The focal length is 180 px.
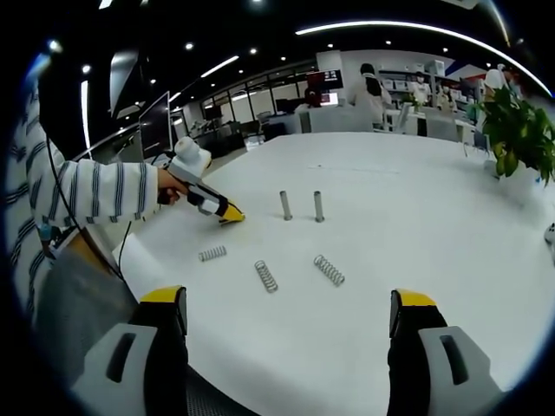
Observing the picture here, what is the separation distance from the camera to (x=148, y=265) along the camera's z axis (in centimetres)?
31.0

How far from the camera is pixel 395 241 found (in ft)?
0.830

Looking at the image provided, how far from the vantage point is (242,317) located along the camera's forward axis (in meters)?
0.200

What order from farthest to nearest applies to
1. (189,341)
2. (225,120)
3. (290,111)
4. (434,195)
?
(225,120), (290,111), (434,195), (189,341)

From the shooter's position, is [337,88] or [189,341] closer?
[189,341]

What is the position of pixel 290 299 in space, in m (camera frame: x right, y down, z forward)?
(0.006, 0.110, 0.214)

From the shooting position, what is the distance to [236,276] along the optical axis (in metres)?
0.262

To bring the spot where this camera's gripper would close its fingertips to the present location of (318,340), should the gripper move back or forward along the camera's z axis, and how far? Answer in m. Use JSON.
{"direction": "forward", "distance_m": 0.035}

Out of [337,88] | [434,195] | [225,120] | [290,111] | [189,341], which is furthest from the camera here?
[225,120]

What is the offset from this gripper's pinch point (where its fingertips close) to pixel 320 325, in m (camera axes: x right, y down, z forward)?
(0.036, 0.066, 0.050)

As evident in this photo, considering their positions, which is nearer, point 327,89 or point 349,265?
point 349,265

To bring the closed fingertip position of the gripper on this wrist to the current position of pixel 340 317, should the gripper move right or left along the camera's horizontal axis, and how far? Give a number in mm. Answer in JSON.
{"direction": "right", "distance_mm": 59}

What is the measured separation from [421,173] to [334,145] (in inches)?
17.30

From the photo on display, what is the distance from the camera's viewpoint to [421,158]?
514mm

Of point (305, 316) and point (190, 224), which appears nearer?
point (305, 316)

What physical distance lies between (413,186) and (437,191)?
0.225 feet

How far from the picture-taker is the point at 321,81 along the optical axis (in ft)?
8.699

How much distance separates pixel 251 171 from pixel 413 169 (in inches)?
22.03

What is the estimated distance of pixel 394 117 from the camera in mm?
2129

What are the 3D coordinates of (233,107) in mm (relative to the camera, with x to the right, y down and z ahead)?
(-1651, -3354, 5094)

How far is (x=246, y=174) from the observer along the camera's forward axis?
0.640 meters

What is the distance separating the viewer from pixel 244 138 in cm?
503.7

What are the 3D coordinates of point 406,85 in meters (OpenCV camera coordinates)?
(3.367, -3.516, 3.348)

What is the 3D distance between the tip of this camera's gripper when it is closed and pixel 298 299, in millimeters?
99

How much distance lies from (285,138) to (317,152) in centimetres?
47.0

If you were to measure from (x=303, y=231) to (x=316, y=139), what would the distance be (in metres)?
0.776

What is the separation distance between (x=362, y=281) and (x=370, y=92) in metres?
2.520
